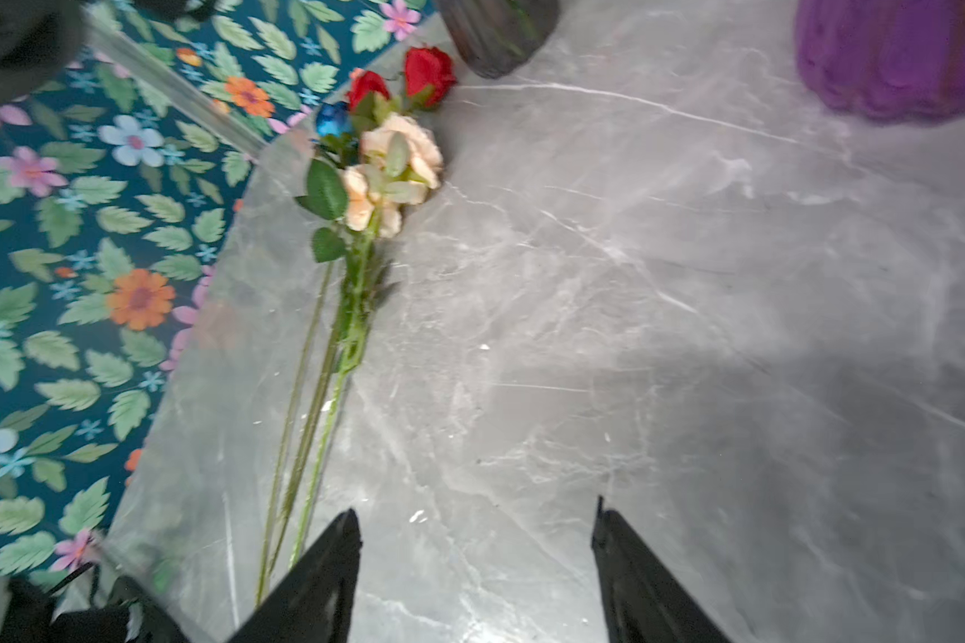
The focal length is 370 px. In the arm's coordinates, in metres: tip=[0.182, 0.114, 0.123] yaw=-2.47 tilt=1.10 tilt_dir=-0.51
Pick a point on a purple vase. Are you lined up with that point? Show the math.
Purple vase: pixel (890, 51)
Spot straight below the gripper: (618, 531)
Offset right in the image ≈ 0.154 m
Offset up in the image ≈ 0.162 m
Image right, in the arm's axes = (cos(yaw), sin(yaw)) = (cos(-2.47), sin(-2.47)) = (-0.783, -0.622)
Image up, in the arm's axes = (-sin(yaw), cos(yaw)) = (0.622, -0.783)
Move = offset right × image right + offset up × image up = 0.154 × (-0.783, -0.622) + 0.162 × (0.622, -0.783) = (-0.020, -0.223) m
New position = tip + move = (0.182, 0.114) + (-0.020, -0.223) = (0.162, -0.109) m
Distance to move = √((-0.020)² + (-0.223)²) = 0.224 m
Lined up (within 0.02 m)? 0.224 ≥ 0.02, so no
